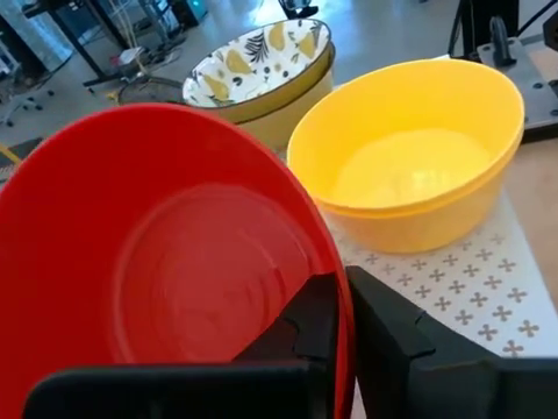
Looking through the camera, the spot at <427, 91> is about 8.2 inches away.
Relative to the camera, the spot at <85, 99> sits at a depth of 155.6 inches.
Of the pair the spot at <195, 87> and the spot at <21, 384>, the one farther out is the spot at <195, 87>.
